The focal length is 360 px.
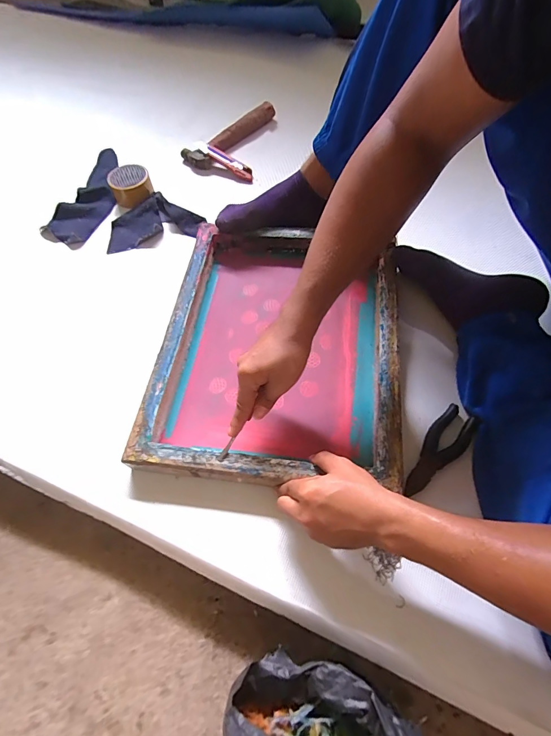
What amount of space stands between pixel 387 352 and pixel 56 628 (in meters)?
0.579

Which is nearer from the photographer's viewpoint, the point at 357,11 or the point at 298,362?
the point at 298,362

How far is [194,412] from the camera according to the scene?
53.4 centimetres

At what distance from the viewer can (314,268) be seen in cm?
40.6

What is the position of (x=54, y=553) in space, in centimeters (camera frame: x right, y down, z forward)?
(-31.2, 26.1, 50.9)

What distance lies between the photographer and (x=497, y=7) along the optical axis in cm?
25.1

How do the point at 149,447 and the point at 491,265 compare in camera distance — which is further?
the point at 491,265

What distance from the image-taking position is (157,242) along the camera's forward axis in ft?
2.291

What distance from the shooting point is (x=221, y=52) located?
3.079ft

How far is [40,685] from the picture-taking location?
0.442m

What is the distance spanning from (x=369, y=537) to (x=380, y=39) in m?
0.547

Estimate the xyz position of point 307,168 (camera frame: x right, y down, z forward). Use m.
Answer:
(0.052, -0.326, 0.591)

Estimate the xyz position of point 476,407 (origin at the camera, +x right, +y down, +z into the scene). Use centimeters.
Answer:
(27.5, 5.5, 49.4)

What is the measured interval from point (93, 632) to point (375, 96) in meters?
0.775

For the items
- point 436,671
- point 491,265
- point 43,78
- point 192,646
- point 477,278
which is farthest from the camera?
point 43,78

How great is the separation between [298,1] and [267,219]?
2.185ft

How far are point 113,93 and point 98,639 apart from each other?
1.295m

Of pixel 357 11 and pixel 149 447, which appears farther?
pixel 357 11

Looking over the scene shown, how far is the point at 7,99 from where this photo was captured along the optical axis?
3.327ft

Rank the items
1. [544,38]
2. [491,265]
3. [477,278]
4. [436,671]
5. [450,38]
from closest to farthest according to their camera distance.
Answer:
[544,38] → [450,38] → [436,671] → [477,278] → [491,265]

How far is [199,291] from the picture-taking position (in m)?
0.609

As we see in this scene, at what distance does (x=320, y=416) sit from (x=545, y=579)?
0.978 ft

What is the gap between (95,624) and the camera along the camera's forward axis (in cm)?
47.2
